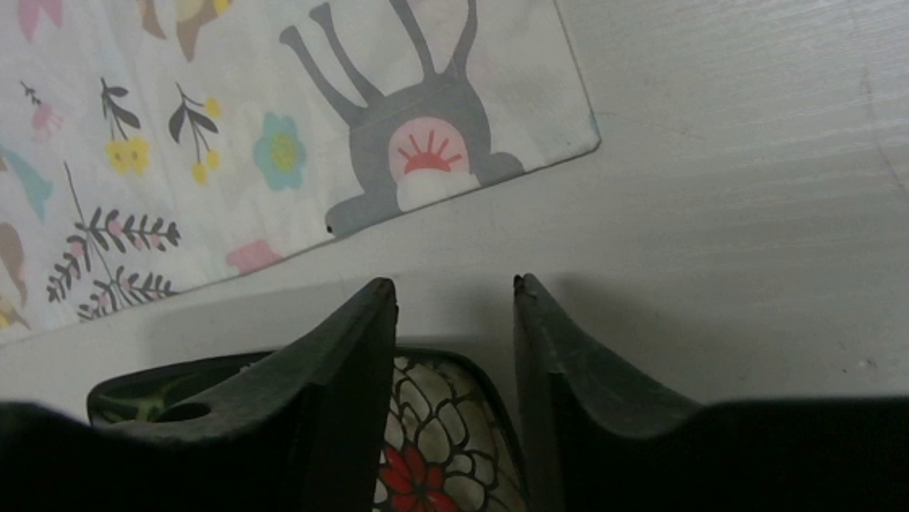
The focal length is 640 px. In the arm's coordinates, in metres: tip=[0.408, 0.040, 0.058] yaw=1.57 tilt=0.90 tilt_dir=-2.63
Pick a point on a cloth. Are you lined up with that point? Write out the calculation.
Cloth: pixel (258, 34)
Where the gripper would land, going straight down: (518, 263)
Error right in the image ≈ -0.091 m
Error up in the image ≈ 0.068 m
Image right, in the arm's axes = (cos(yaw), sin(yaw)) = (cos(1.57), sin(1.57)) = (0.001, 1.000)
Image up, in the arm's axes = (-sin(yaw), cos(yaw)) = (-1.000, 0.001)
Move = error right * image right + error up * image up = -0.091 * (0.001, 1.000) + 0.068 * (-1.000, 0.001) = (-0.068, -0.091) m
Goal = tip + move = (0.408, 0.040) + (-0.068, -0.091) = (0.340, -0.051) m
Length of the move = sqrt((-0.068)^2 + (-0.091)^2) = 0.114 m
Lined up (within 0.02 m)? 0.114 >= 0.02, so no
